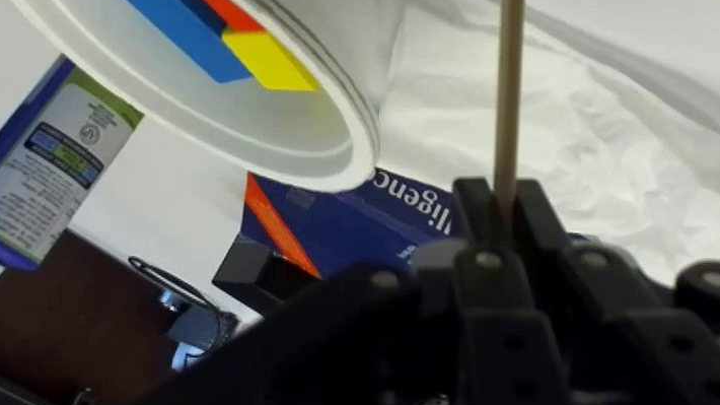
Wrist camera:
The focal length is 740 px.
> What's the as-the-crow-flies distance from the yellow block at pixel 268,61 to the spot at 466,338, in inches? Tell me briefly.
Close to 7.4 inches.
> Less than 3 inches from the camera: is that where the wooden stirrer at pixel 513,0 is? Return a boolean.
False
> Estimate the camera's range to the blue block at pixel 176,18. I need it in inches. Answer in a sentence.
It's roughly 11.0 inches from the lens.
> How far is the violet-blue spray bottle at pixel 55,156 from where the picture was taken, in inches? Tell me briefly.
13.5 inches or so.
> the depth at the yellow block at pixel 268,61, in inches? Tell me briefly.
10.6 inches.
